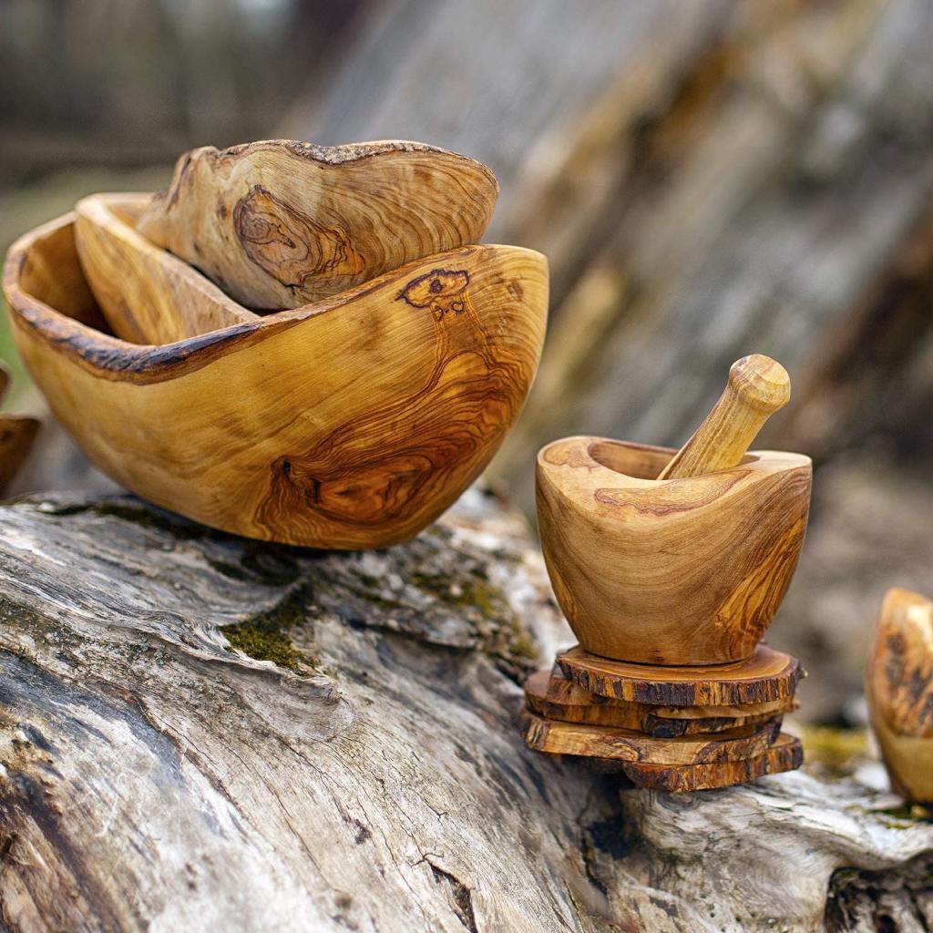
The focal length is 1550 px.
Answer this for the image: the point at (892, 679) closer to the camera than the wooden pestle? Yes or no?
No
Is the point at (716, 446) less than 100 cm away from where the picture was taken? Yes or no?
Yes
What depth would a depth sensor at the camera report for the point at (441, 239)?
63.2 cm
